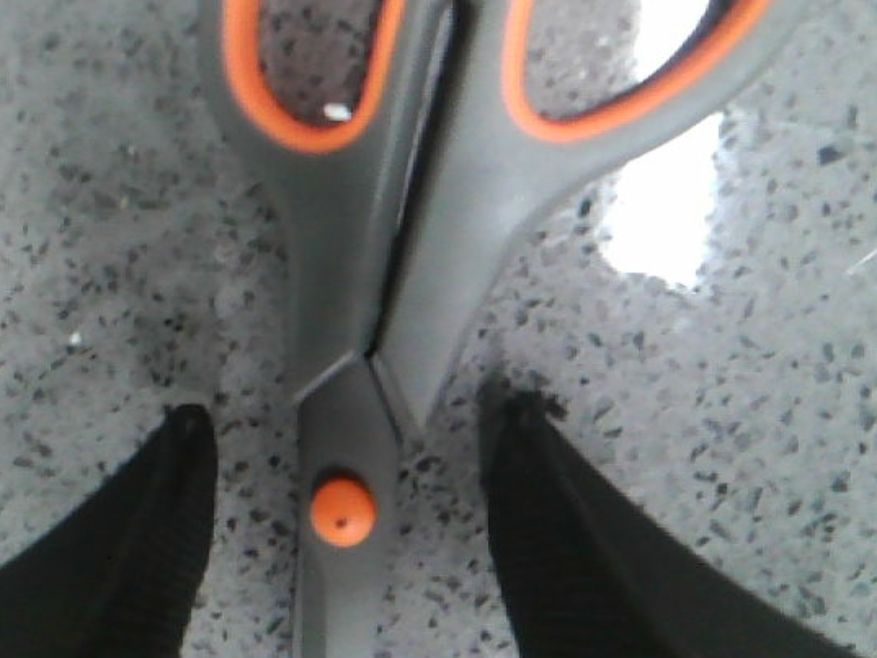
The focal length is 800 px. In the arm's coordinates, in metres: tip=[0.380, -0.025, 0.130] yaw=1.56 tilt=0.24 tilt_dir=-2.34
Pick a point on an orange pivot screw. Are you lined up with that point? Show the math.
Orange pivot screw: at (343, 508)
Spot straight below the gripper: (362, 443)
Offset right in the image ≈ -0.002 m
Offset up in the image ≈ -0.010 m
Image right, in the arm's axes = (cos(yaw), sin(yaw)) = (cos(1.56), sin(1.56)) = (0.011, 1.000)
Image up, in the arm's axes = (-sin(yaw), cos(yaw)) = (-1.000, 0.011)
Move = offset right * image right + offset up * image up = -0.002 * (0.011, 1.000) + (-0.010) * (-1.000, 0.011) = (0.010, -0.002) m
Goal = tip + move = (0.380, -0.025) + (0.010, -0.002) = (0.390, -0.027) m
Length of the move = sqrt(0.010^2 + (-0.002)^2) = 0.010 m
Lined up (within 0.02 m)? 0.010 < 0.02, so yes
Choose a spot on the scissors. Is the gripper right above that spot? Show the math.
Scissors: at (389, 204)
Spot straight below the gripper: (362, 443)
Offset right in the image ≈ 0.003 m
Offset up in the image ≈ 0.037 m
Image right, in the arm's axes = (cos(yaw), sin(yaw)) = (cos(1.56), sin(1.56)) = (0.011, 1.000)
Image up, in the arm's axes = (-sin(yaw), cos(yaw)) = (-1.000, 0.011)
Move = offset right * image right + offset up * image up = 0.003 * (0.011, 1.000) + 0.037 * (-1.000, 0.011) = (-0.037, 0.003) m
Goal = tip + move = (0.380, -0.025) + (-0.037, 0.003) = (0.343, -0.022) m
Length of the move = sqrt((-0.037)^2 + 0.003^2) = 0.037 m
Lined up (within 0.02 m)? 0.037 >= 0.02, so no
